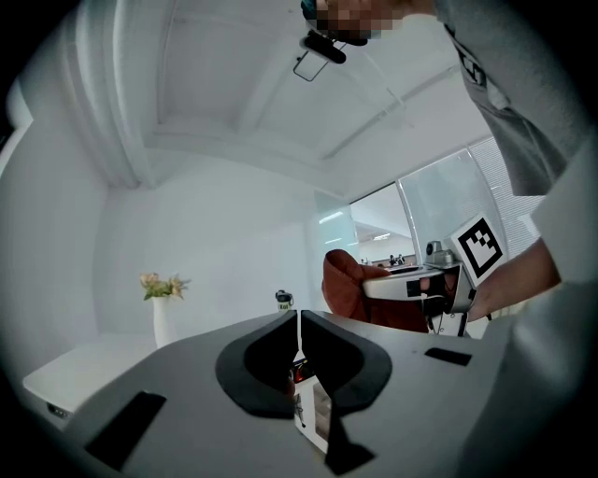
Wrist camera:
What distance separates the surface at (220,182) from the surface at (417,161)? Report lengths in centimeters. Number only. 248
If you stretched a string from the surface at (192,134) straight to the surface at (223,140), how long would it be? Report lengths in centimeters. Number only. 39
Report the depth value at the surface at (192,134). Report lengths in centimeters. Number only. 122
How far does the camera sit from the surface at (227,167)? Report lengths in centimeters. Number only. 137
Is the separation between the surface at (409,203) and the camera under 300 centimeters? Yes
